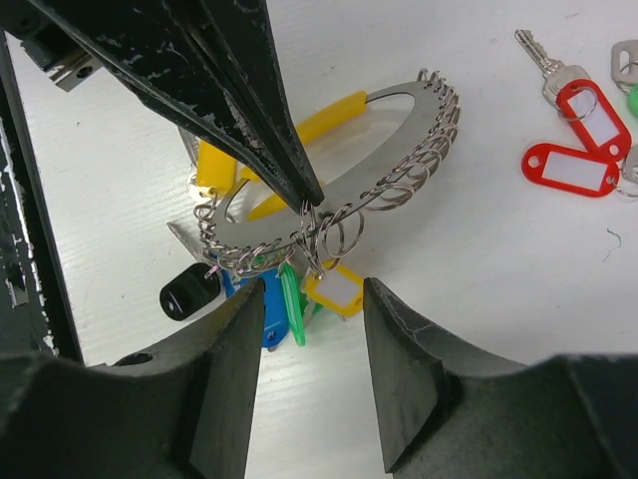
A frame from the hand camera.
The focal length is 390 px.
Let me know the length of the red tag at <556, 167>. Give it in cm. Round it.
Answer: Looks like 5 cm.
Do you know how wide the red tag at <556, 167> is, in cm? Round it.
Answer: I'd put it at 2 cm.
Find the depth of the yellow tag at <337, 291>. Give it in cm. Round it.
Answer: About 20 cm from the camera.
